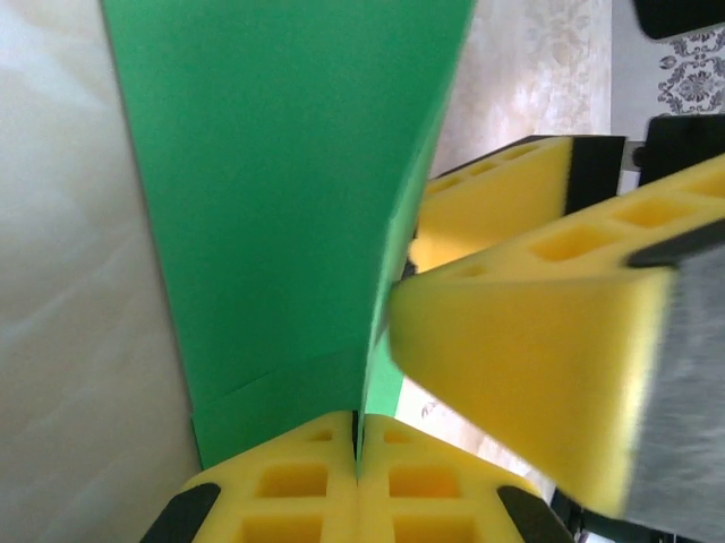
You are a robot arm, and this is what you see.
**Is the spot at pixel (x=293, y=118) less than 100 mm from the camera?**
yes

**How far is the paper seen at (x=283, y=204) from me, looking through this camera? Use millimeters. Number only.**
74

**From where this photo was taken, how far away is the spot at pixel (x=227, y=270)? Use millimeters. Number only.**
78

**the depth at the spot at pixel (x=227, y=102)? Use millimeters. Number only.**
70

**Tell me the distance between the camera and the spot at pixel (x=417, y=483). Use millimeters. Number only.**
73

**How far away from the viewer does the spot at pixel (x=146, y=132) sit? Use millimeters. Number only.**
71

**In this picture, how far from the camera is the spot at pixel (x=411, y=494)? Use millimeters. Number only.**
73

